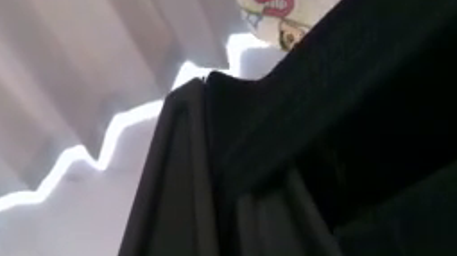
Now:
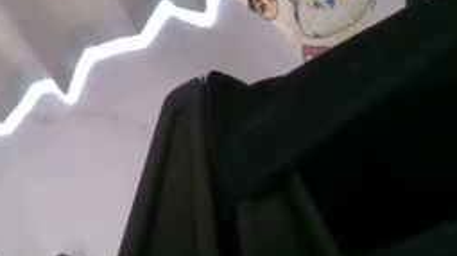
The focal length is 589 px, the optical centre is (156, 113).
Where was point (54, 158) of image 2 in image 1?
[87, 220]
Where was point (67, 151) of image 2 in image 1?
[100, 212]
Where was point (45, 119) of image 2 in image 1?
[78, 178]
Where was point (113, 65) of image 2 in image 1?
[142, 128]
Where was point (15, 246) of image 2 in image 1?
out of view
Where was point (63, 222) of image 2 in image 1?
out of view
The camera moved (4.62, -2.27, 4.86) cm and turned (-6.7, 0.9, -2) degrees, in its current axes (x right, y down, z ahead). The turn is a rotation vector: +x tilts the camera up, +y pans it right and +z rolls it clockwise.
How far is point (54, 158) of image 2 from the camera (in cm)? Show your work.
Same point in image 1: (87, 220)
Lens distortion: small
Without the rotation = (87, 220) rotated by (6.7, -0.9, 2) degrees = (76, 148)
Shift in x = 76 - 54 = 22 px
Pixels from centre = 76 - 156 = -80 px
Depth = (focal length * move right - pixels from centre * move ahead) / shift = (589 * 4.62 - (-80) * 4.86) / 22 = (2721.18 - (-388.8)) / 22 = 3109.98 / 22 = 141.4 cm
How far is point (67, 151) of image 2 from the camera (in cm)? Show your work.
Same point in image 1: (100, 212)
Lens distortion: small
Without the rotation = (100, 212) rotated by (6.7, -0.9, 2) degrees = (89, 140)
Shift in x = 89 - 67 = 22 px
Pixels from centre = 89 - 156 = -67 px
Depth = (focal length * move right - pixels from centre * move ahead) / shift = (589 * 4.62 - (-67) * 4.86) / 22 = (2721.18 - (-325.62)) / 22 = 3046.8 / 22 = 138.5 cm
